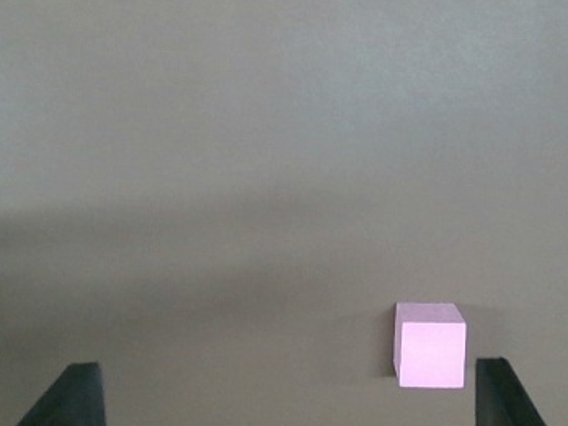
how much distance between gripper fingers and the pink block at (x=430, y=330)
No need to be exact. Don't use digits.
four hundred forty-five millimetres

